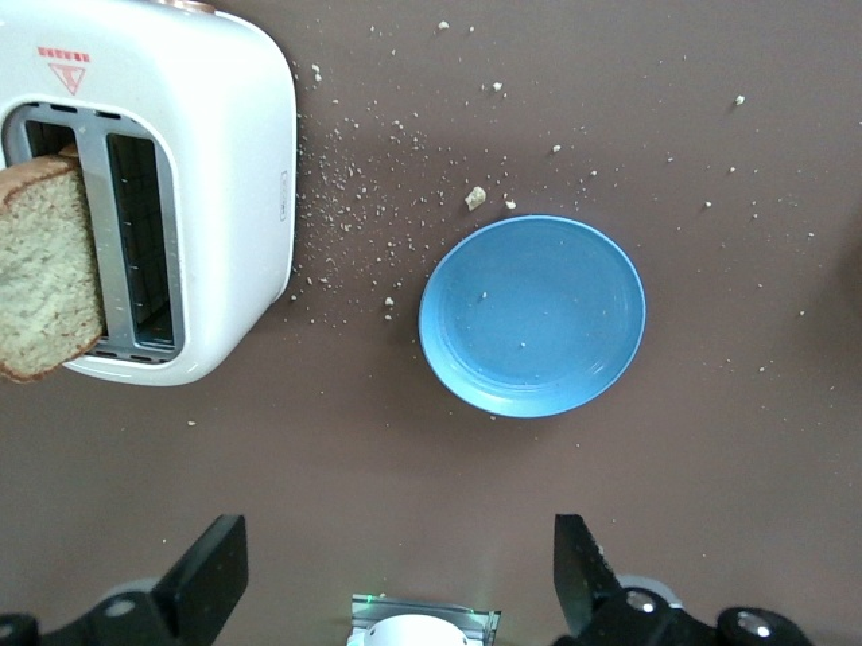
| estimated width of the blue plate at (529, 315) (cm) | 19.6 |
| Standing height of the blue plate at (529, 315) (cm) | 2.1 |
